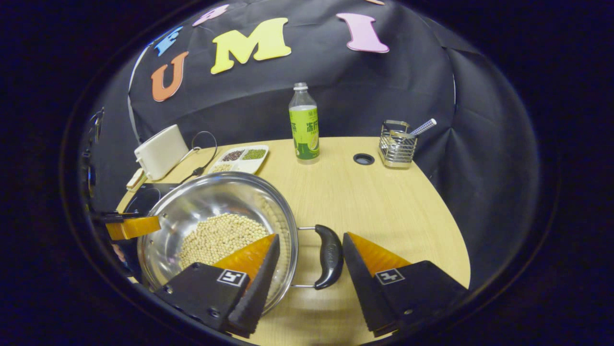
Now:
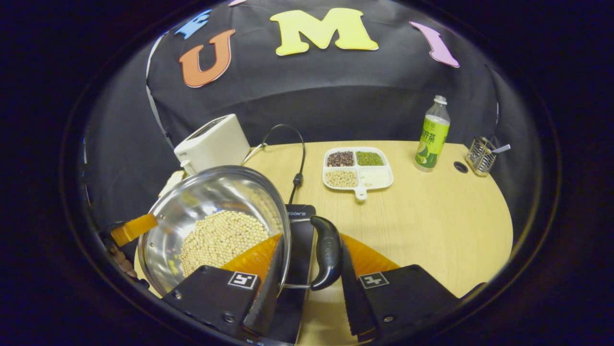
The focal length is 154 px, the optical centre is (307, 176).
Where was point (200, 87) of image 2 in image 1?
[162, 101]
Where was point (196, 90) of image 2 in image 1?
[160, 103]
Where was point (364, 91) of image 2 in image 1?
[277, 95]
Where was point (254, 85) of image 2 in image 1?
[196, 100]
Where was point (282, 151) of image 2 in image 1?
[207, 152]
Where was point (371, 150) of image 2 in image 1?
[263, 147]
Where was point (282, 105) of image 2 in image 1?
[214, 115]
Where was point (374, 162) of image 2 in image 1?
[256, 157]
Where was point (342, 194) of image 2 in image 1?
hidden
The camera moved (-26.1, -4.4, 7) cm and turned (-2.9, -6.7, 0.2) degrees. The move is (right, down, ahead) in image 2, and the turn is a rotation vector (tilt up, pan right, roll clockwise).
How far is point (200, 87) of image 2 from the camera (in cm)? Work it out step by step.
In image 1: (162, 101)
Lens distortion: too large to triangulate
Depth ~ 41.2 cm
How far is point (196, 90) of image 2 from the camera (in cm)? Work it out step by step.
In image 1: (160, 103)
Lens distortion: too large to triangulate
Depth ~ 41.5 cm
